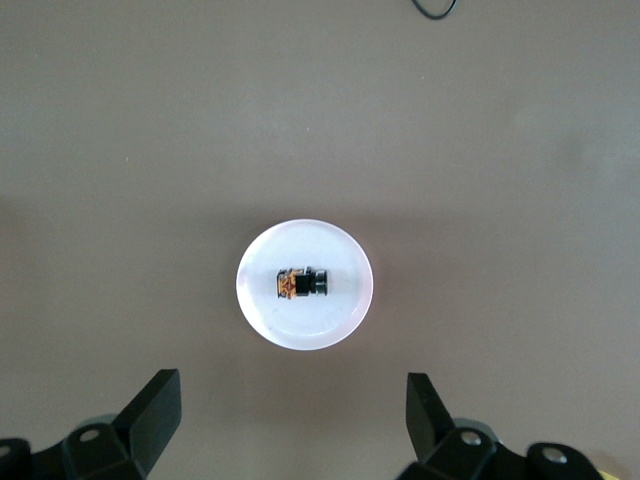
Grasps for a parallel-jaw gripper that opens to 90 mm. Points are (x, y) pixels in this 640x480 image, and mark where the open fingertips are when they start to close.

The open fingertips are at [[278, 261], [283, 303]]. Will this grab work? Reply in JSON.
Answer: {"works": true}

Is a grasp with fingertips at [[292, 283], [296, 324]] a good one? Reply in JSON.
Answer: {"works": false, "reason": "finger_hits_object"}

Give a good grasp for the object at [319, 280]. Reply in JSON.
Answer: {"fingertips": [[299, 260], [305, 297]]}

